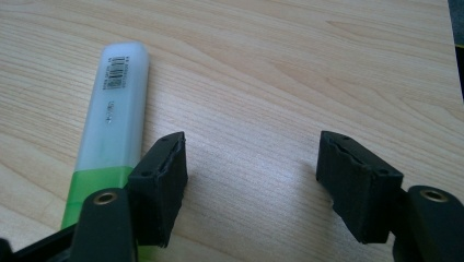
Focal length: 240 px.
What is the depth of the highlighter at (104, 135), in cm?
10.1
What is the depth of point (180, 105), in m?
0.13
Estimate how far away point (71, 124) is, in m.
0.12
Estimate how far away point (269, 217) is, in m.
0.10
